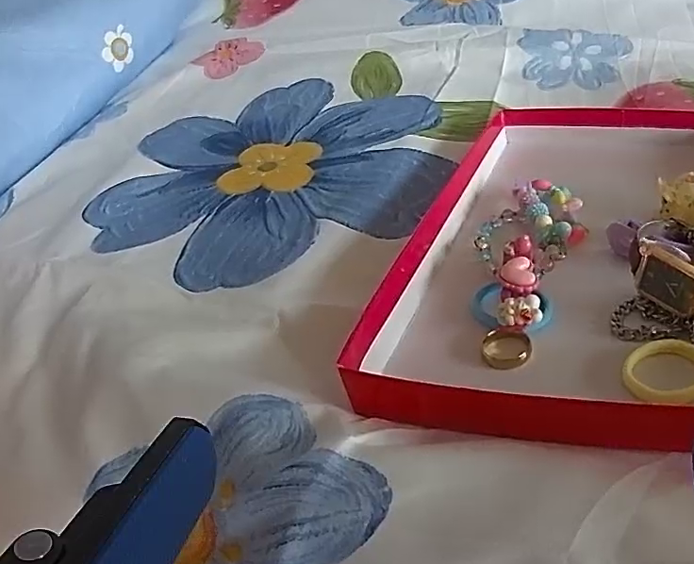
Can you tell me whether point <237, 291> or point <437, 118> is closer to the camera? Point <237, 291>.
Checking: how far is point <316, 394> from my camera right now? 24.9cm.
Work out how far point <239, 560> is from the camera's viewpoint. 16.8cm.
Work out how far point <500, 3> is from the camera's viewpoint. 55.6cm.
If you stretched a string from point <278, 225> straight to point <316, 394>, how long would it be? 15.4cm.
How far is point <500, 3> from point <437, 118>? 21.2cm.
